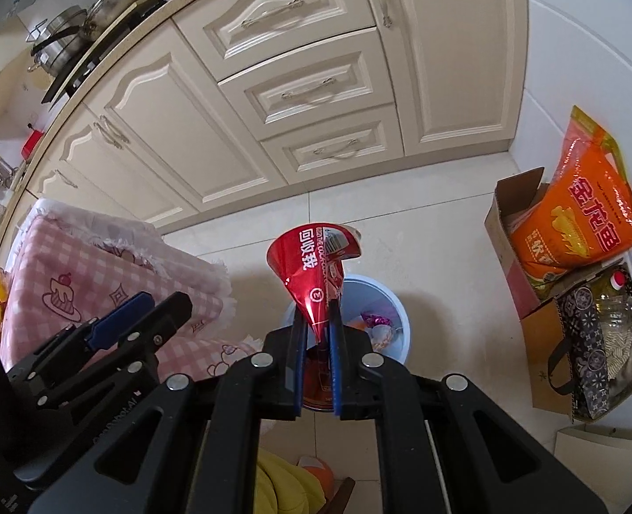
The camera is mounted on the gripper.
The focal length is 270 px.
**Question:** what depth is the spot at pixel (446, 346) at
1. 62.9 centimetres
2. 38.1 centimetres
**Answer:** 1.

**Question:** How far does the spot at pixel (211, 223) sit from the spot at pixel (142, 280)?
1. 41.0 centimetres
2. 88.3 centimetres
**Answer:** 2.

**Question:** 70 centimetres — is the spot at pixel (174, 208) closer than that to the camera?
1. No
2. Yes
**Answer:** 1.

